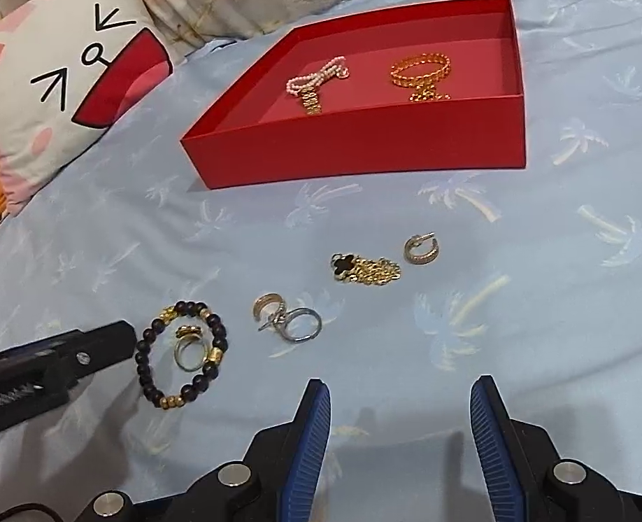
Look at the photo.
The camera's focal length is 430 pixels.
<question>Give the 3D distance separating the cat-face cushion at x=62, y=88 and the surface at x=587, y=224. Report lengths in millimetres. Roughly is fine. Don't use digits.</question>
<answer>Six hundred seventy millimetres</answer>
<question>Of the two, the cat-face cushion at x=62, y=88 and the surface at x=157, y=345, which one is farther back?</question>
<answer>The cat-face cushion at x=62, y=88</answer>
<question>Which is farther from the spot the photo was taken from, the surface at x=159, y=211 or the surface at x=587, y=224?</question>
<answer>The surface at x=159, y=211</answer>
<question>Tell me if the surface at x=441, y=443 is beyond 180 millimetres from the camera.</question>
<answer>No</answer>
